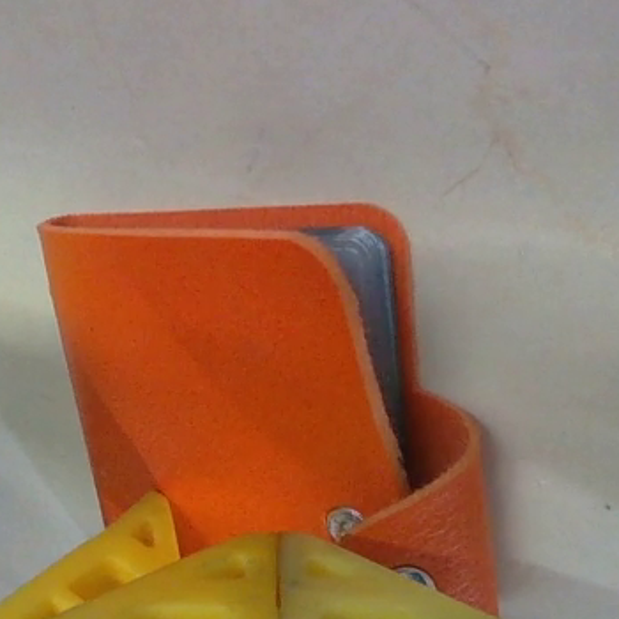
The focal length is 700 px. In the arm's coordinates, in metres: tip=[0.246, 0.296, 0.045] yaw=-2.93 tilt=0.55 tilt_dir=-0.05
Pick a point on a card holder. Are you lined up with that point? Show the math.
Card holder: at (225, 381)
Going straight down, the gripper lands at: (342, 495)
Offset right in the image ≈ -0.021 m
Offset up in the image ≈ 0.015 m
Image right, in the arm's axes = (cos(yaw), sin(yaw)) = (cos(-2.93), sin(-2.93)) = (-0.978, -0.210)
Image up, in the arm's axes = (-sin(yaw), cos(yaw)) = (0.210, -0.978)
Move = offset right * image right + offset up * image up = -0.021 * (-0.978, -0.210) + 0.015 * (0.210, -0.978) = (0.024, -0.010) m
New position = tip + move = (0.246, 0.296) + (0.024, -0.010) = (0.270, 0.286) m
Distance to move = sqrt(0.024^2 + (-0.010)^2) = 0.026 m
Lined up (within 0.02 m)? 0.026 >= 0.02, so no
